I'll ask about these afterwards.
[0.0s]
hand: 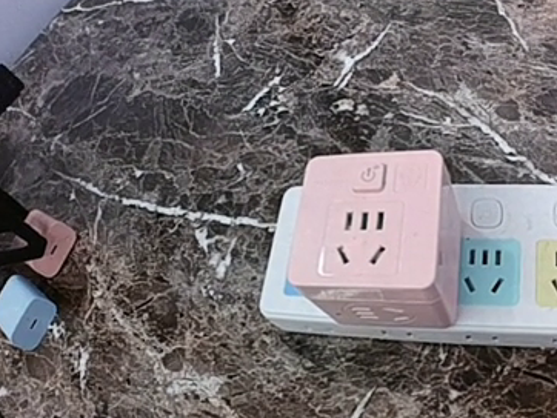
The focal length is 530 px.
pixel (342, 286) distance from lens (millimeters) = 195
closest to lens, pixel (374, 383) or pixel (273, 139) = pixel (374, 383)
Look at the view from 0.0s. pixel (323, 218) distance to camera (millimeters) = 210
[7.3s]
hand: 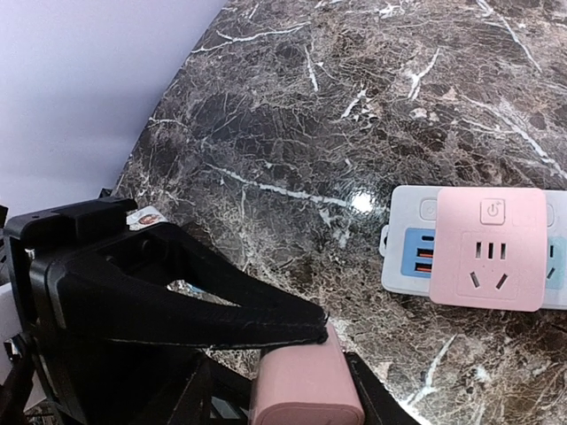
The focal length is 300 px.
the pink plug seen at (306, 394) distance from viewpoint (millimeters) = 64
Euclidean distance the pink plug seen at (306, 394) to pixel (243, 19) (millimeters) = 570
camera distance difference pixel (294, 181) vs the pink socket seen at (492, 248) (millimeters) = 191
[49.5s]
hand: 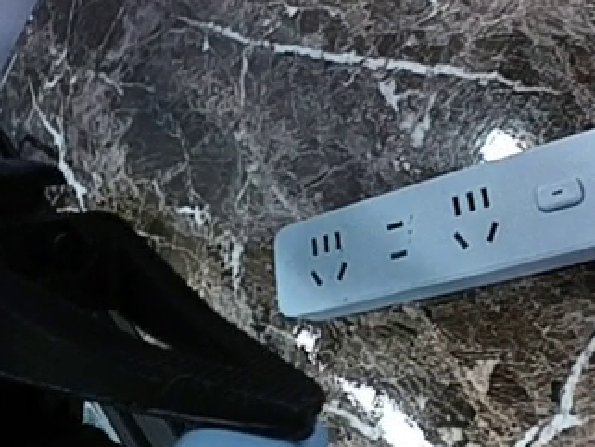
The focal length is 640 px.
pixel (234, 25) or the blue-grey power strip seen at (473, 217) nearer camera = blue-grey power strip seen at (473, 217)
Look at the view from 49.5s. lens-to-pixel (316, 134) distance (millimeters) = 337
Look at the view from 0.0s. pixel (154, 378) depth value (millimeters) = 312
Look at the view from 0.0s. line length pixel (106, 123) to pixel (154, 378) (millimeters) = 247
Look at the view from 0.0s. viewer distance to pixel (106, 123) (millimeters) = 460
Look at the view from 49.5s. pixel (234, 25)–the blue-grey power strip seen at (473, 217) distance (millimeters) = 227
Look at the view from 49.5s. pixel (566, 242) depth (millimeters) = 220
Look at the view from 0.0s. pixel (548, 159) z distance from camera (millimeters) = 277
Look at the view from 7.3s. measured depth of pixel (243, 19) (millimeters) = 470
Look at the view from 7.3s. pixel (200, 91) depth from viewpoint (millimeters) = 471
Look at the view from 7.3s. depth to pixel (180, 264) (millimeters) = 116
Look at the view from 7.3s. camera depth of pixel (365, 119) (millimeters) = 278
